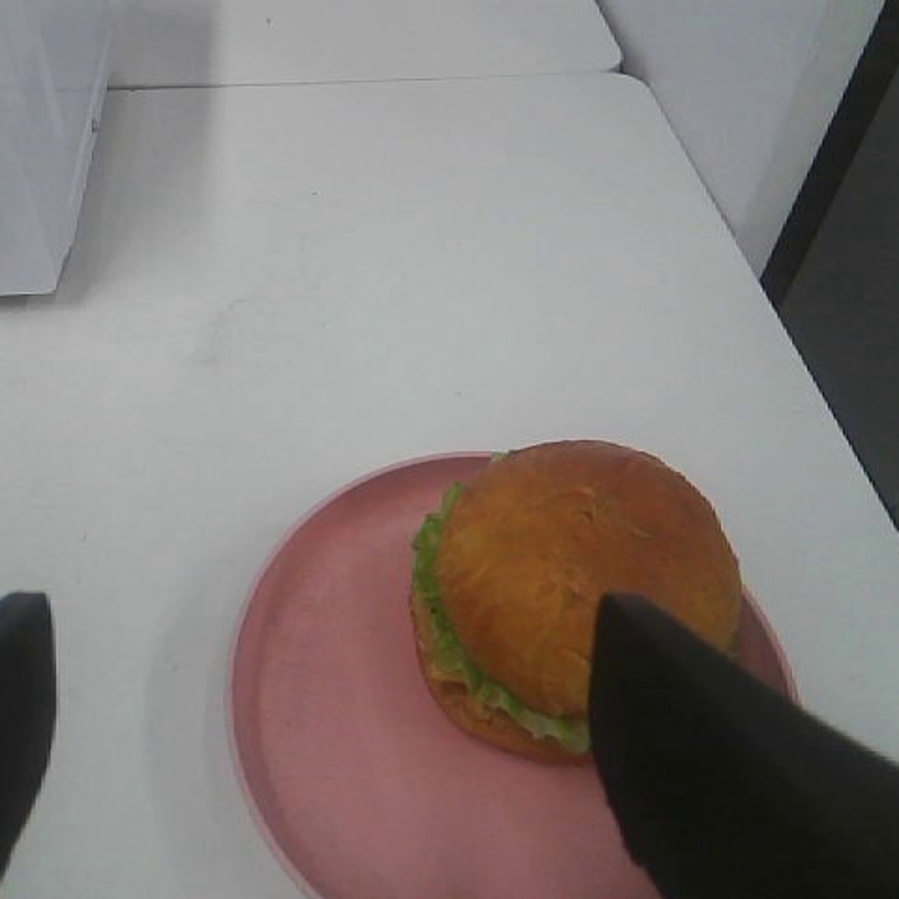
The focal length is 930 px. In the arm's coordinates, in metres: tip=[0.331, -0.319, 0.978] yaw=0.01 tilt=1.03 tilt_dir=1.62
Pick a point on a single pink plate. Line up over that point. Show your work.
Single pink plate: at (328, 733)
Going straight down, the gripper lands: below the picture
Error right in the picture ≈ -0.008 m
Error up in the picture ≈ 0.074 m
Picture right, in the arm's axes = (cos(yaw), sin(yaw)) = (cos(0.01), sin(0.01)) = (1.000, 0.010)
Picture up, in the arm's axes = (-sin(yaw), cos(yaw)) = (-0.010, 1.000)
Move = error right × picture right + error up × picture up = -0.008 × (1.000, 0.010) + 0.074 × (-0.010, 1.000) = (-0.009, 0.074) m
New position = tip + move = (0.331, -0.319) + (-0.009, 0.074) = (0.322, -0.245) m
Distance to move = √((-0.009)² + 0.074²) = 0.075 m
Lined up to begin with (within 0.02 m)? 0.075 ≥ 0.02, so no
